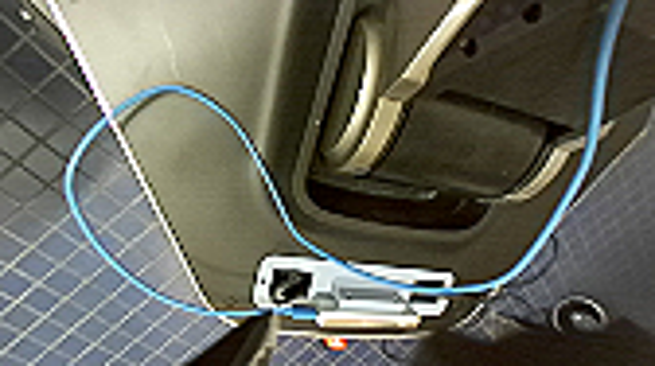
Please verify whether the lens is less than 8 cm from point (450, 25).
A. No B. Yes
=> A
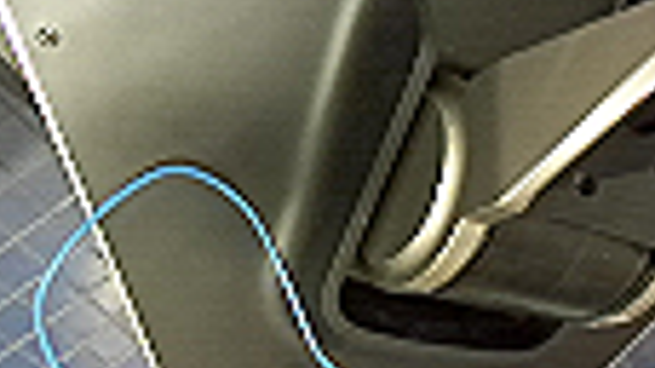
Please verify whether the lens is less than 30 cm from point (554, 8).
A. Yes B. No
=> B
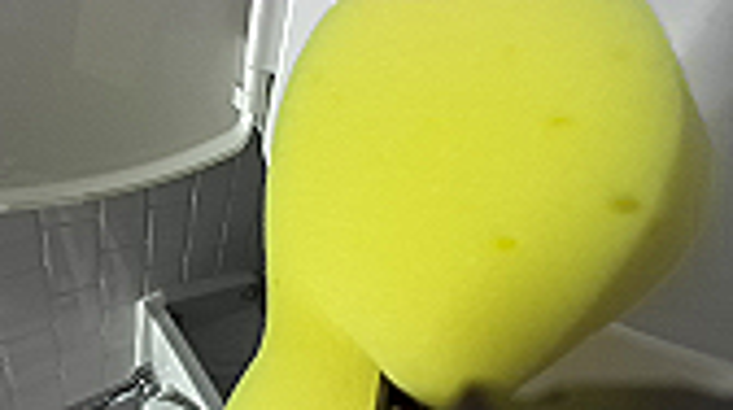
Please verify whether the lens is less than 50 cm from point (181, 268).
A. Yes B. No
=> B
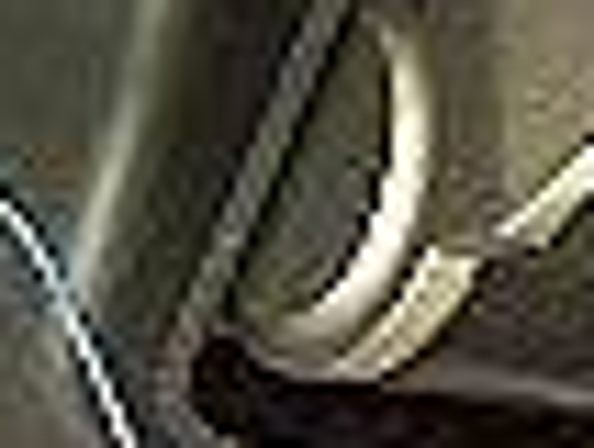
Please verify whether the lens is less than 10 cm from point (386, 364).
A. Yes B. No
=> B
